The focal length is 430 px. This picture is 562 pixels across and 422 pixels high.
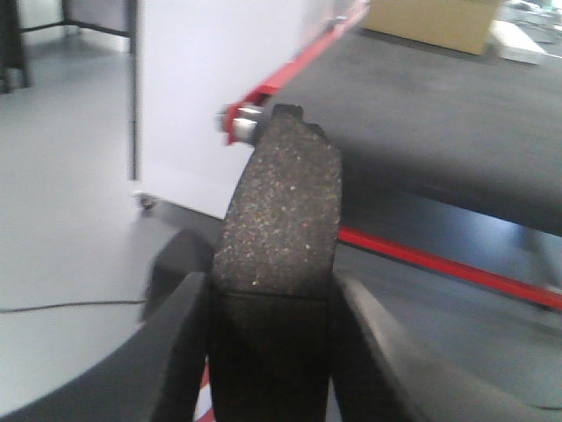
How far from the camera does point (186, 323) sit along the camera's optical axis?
92mm

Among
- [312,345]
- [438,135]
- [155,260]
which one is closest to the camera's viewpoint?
[312,345]

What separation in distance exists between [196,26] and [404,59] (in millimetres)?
646

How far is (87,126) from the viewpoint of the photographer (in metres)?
2.174

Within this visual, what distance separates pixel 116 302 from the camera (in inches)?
50.63

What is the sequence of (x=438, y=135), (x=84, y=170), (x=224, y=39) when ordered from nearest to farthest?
1. (x=438, y=135)
2. (x=224, y=39)
3. (x=84, y=170)

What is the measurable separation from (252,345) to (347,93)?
0.970 m

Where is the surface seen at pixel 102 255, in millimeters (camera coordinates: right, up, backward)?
(-552, -209, -1448)

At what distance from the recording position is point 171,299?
0.105m

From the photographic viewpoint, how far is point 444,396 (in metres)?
0.066

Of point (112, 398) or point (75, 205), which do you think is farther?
point (75, 205)

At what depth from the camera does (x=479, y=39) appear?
4.953 ft

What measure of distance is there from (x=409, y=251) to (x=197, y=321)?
1.558 metres

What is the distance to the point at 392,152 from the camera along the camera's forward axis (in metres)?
0.825

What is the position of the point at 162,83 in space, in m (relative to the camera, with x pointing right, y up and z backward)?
(-0.356, 0.363, -1.458)

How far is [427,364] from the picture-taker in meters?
0.077

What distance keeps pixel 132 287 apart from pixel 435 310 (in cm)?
102.3

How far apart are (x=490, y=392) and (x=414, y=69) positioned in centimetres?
133.6

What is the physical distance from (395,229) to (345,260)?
0.236 metres

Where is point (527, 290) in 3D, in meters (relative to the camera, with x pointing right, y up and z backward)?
(0.883, -0.337, -1.509)

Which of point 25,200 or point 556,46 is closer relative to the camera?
point 25,200

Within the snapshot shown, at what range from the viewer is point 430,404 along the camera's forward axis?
6.3 cm

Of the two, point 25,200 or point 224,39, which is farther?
point 25,200
